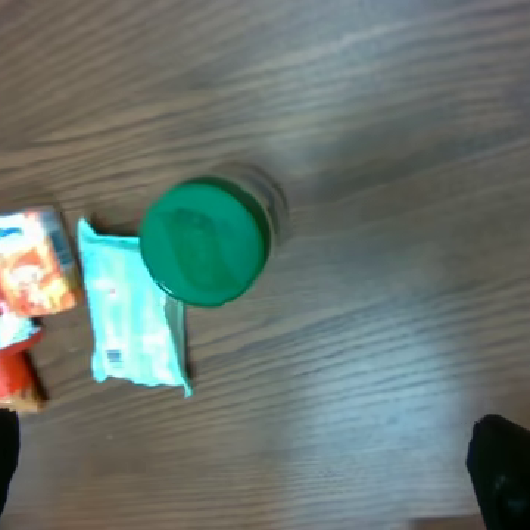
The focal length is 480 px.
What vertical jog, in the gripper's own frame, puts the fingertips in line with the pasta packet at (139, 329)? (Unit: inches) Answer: Move the gripper 4.4 inches down.
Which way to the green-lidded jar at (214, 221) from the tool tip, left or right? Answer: left
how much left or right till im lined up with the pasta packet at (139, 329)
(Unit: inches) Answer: Maybe 3.0 inches left.
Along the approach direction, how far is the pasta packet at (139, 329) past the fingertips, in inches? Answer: Around 8.5 inches forward.
